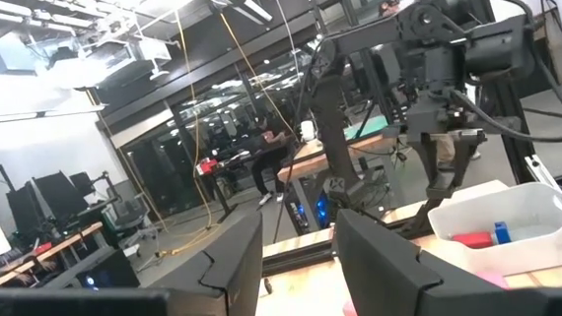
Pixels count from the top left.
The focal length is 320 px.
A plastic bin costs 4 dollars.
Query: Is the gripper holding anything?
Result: No, there is nothing visible between its fingers.
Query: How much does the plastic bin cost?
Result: The plastic bin costs 4 dollars.
Query: What's the depth of the grey bin at (x=509, y=214) in this frame? Give it in m. No need to be exact. Digits only.
Result: 0.6
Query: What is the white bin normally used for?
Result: holding or storing small items
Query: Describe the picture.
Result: A tilted view from a gripper shows a black robot arm over a light wooden table with a white bin, in a large workspace with desks, monitors and hanging cables.
Query: distance camera the point at (x=161, y=201)
Give it in m. No need to be exact. Digits only.
Result: 5.2
